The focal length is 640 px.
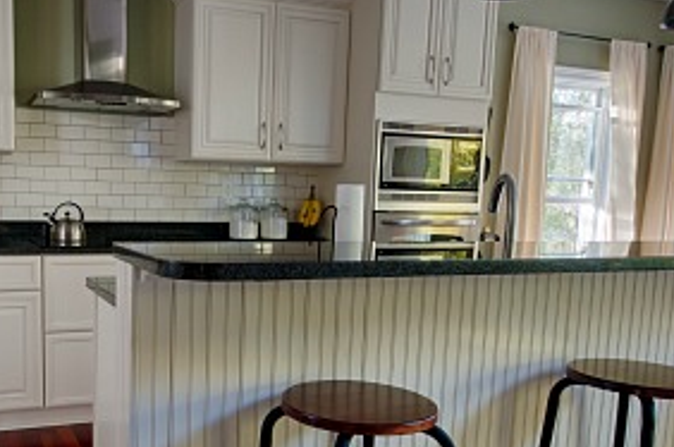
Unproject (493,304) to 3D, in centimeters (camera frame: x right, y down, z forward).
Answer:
(39, 22, 184)

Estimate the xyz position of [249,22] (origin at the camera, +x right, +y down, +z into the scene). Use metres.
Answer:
(-0.52, -1.12, 3.71)

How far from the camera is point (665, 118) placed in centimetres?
582

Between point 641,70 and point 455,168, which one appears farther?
point 641,70

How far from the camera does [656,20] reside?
5.91m

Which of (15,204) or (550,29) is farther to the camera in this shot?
(550,29)

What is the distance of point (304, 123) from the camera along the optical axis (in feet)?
12.9

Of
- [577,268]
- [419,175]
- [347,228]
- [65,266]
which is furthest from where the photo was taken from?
[419,175]

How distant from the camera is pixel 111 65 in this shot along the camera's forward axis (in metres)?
3.38

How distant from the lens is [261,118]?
3.78 metres

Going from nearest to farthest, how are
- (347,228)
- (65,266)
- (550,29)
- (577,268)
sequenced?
(577,268) < (347,228) < (65,266) < (550,29)

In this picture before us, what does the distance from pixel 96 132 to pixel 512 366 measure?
8.75 feet

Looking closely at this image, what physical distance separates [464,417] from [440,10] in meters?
2.76

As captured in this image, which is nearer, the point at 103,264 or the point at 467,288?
the point at 467,288

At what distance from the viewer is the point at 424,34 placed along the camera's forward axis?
3.93 meters

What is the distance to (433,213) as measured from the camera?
160 inches

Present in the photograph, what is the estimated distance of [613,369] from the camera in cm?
184

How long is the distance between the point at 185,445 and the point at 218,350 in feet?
0.76

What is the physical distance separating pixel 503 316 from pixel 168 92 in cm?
267

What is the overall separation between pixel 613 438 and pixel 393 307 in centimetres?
91

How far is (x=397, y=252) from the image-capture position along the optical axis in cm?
166

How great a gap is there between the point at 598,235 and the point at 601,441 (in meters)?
3.87

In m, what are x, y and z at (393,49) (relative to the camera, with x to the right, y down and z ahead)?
(0.26, -0.95, 3.83)
